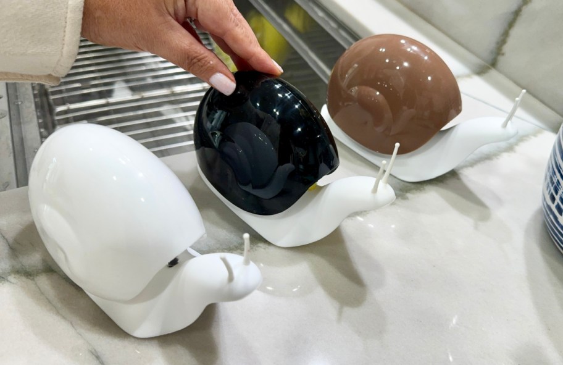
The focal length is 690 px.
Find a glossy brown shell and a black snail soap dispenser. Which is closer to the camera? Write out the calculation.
Glossy brown shell: pixel (391, 92), depth ≈ 55.3 cm
Black snail soap dispenser: pixel (277, 162), depth ≈ 49.0 cm
Depths: 49.0 < 55.3
Answer: black snail soap dispenser
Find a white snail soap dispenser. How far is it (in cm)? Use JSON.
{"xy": [129, 231], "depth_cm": 42.8}
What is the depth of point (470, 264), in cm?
54.2
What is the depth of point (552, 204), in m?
0.540
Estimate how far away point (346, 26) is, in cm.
80.1
